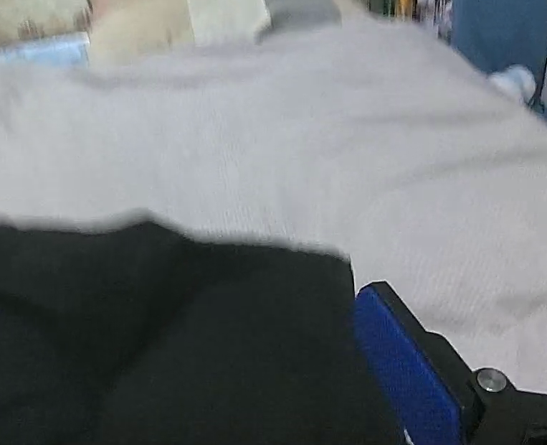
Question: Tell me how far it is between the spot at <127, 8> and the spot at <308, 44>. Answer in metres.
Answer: About 0.425 metres.

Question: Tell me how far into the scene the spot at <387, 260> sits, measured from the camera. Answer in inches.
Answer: About 15.9 inches.

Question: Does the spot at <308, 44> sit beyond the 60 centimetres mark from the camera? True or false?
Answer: True.

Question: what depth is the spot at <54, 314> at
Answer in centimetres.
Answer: About 19.3 centimetres.

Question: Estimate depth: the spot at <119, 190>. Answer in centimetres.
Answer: About 48.1 centimetres.

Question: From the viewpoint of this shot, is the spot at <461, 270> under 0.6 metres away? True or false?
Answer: True.

